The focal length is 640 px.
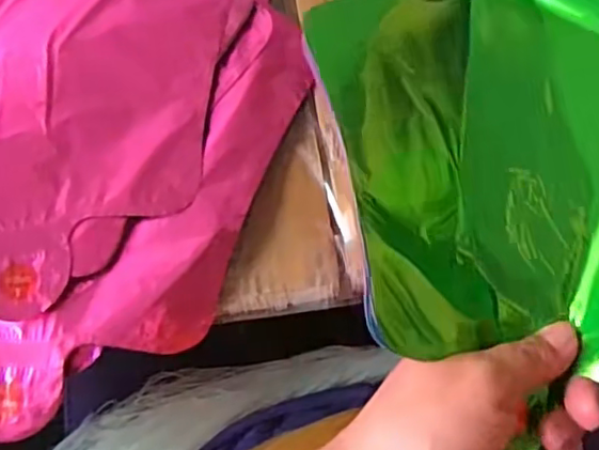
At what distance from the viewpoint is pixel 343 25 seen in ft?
1.004

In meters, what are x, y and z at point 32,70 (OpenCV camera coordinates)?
(-0.128, -0.075, 0.306)

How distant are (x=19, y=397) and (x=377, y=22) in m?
0.232

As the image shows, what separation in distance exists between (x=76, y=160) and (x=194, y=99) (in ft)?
0.200

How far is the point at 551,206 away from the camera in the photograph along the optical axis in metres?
0.301

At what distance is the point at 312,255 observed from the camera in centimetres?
30.6

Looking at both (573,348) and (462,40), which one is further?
(462,40)

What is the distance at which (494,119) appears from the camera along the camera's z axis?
0.310m

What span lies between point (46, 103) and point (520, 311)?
0.240m

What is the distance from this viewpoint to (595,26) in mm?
299

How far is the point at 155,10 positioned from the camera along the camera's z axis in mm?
309

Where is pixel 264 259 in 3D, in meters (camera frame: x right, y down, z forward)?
(-0.016, 0.014, 0.303)

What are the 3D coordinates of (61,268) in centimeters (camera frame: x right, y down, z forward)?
(-10.4, 1.8, 29.3)

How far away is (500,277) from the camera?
0.301 metres

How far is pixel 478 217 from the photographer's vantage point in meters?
0.302

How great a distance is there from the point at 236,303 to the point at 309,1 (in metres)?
0.156

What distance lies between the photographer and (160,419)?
462 millimetres

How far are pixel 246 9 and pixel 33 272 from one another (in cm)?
15.8

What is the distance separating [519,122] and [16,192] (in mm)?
238
